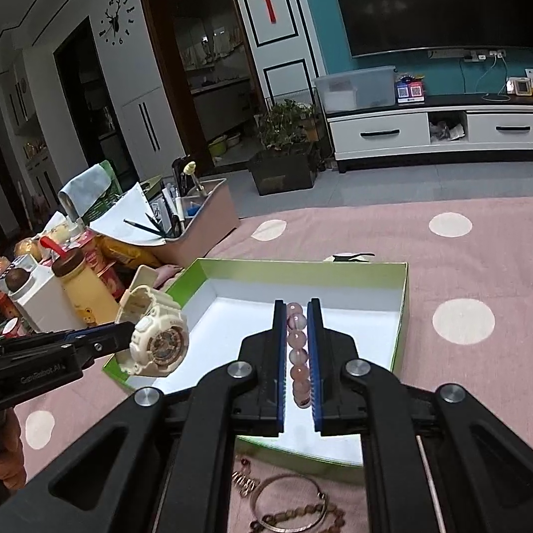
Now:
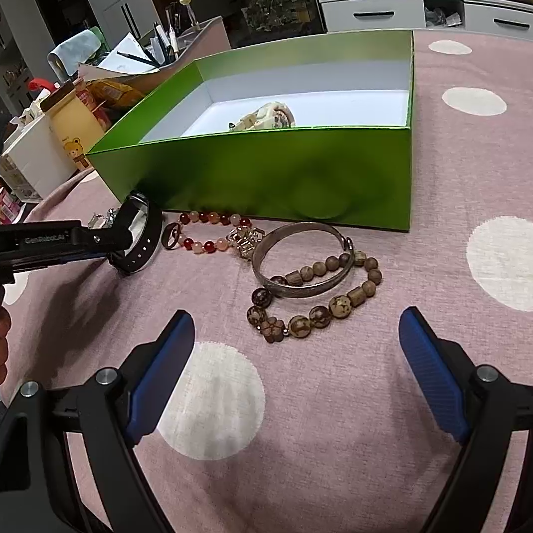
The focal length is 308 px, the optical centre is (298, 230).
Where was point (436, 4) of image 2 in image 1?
[440, 117]
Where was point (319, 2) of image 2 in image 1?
[328, 121]
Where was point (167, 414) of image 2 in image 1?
out of view
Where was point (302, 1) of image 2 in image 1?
[311, 119]
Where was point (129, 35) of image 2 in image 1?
[138, 185]
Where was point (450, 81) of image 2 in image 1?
[445, 289]
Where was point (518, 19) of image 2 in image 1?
[519, 122]
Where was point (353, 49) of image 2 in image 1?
[349, 276]
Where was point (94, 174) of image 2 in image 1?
hidden
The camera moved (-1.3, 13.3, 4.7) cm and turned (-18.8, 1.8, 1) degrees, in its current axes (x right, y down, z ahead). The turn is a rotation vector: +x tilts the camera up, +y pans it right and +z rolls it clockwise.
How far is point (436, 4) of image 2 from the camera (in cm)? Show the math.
In image 1: (440, 117)
Lens distortion: too large to triangulate
Estimated depth ≈ 128.8 cm
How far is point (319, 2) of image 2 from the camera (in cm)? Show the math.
In image 1: (328, 121)
Lens distortion: too large to triangulate
Estimated depth ≈ 141.6 cm
